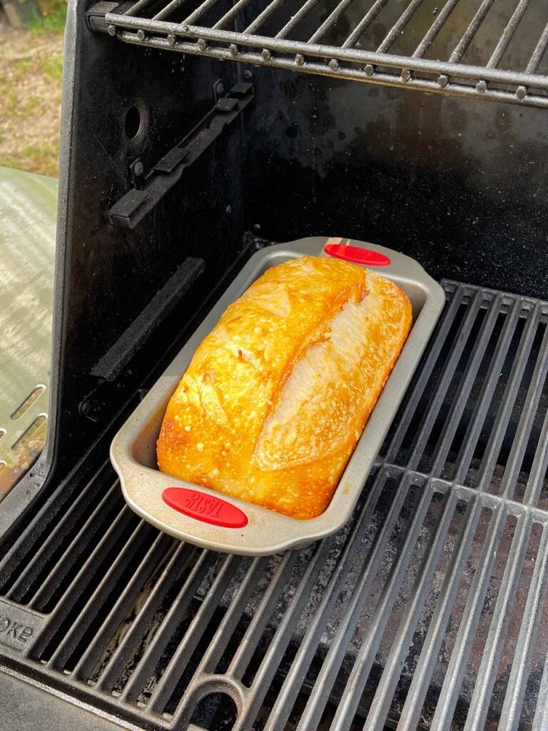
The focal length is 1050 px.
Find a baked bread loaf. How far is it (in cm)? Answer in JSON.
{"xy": [286, 386], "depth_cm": 75.9}
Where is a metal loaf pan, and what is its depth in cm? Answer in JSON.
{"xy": [265, 520], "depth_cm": 69.8}
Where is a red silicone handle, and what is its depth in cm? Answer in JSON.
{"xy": [205, 507], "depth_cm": 70.5}
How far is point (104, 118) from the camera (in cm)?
76.9
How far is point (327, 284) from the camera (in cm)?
82.0
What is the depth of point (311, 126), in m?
0.94
